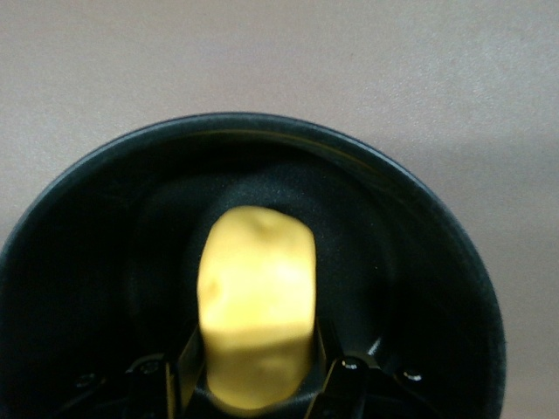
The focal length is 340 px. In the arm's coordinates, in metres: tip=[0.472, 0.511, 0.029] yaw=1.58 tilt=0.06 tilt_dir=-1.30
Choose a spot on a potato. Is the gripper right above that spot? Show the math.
Potato: at (257, 305)
Spot straight below the gripper: (259, 333)
Error right in the picture: about 0.002 m
Error up in the picture: about 0.026 m
Picture right, in the arm's axes = (cos(yaw), sin(yaw)) = (cos(1.58), sin(1.58)) = (-0.009, 1.000)
Picture up, in the arm's axes = (-sin(yaw), cos(yaw)) = (-1.000, -0.009)
Move = error right * picture right + error up * picture up = 0.002 * (-0.009, 1.000) + 0.026 * (-1.000, -0.009) = (-0.026, 0.002) m
Goal = tip + move = (0.472, 0.511) + (-0.026, 0.002) = (0.446, 0.513) m
Length of the move = sqrt((-0.026)^2 + 0.002^2) = 0.026 m
Lined up (within 0.02 m)? 0.026 >= 0.02, so no
